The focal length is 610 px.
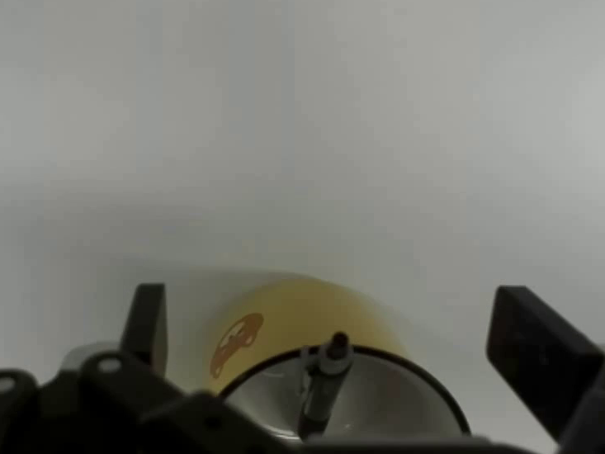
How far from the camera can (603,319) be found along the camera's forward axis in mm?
293

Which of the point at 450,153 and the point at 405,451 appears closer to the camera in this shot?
the point at 405,451

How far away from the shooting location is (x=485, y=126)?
0.264 m

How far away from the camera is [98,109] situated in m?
0.241

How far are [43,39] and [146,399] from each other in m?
0.184

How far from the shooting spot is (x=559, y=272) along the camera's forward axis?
285 mm

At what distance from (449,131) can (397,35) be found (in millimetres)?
45

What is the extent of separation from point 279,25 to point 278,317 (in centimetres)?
11.5

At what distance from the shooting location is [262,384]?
27.5 centimetres

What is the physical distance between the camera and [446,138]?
263mm

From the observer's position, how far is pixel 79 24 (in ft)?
0.761

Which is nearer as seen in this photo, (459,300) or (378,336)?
(378,336)

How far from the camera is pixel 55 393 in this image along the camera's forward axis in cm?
10.9

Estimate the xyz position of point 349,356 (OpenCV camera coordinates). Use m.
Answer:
(0.013, 0.037, 0.177)

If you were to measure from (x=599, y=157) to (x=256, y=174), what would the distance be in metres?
0.144

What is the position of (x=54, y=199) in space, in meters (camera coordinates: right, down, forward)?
(-0.105, -0.012, 0.247)

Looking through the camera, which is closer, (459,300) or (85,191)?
(85,191)
